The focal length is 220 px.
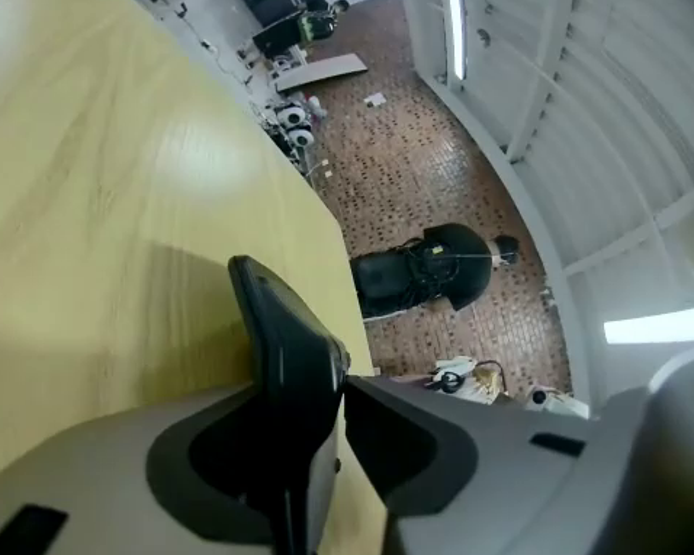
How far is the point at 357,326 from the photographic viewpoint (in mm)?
351

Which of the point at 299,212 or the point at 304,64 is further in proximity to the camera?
the point at 304,64

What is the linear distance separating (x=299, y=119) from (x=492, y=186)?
9.092 ft

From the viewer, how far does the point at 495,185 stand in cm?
232.4

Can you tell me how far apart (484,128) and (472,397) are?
319.6cm

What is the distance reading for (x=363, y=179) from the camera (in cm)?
278.2

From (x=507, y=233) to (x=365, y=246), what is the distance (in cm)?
161.3

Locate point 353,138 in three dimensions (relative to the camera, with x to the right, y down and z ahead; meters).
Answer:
(0.155, -2.057, 2.950)

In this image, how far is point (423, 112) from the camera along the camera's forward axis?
2.745 m

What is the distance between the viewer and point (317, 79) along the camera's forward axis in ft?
10.315

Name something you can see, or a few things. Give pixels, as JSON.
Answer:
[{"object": "calculator", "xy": [285, 361]}, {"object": "black bag", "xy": [421, 273]}]

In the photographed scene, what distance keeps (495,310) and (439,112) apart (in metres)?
2.752

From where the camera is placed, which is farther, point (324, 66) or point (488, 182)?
point (324, 66)

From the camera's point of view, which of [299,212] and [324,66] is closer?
[299,212]

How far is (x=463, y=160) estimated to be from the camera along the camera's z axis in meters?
2.484

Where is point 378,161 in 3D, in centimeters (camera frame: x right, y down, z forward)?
(45.9, -154.7, 277.5)

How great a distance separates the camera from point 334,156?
2979mm

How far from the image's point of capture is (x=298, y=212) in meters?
0.264
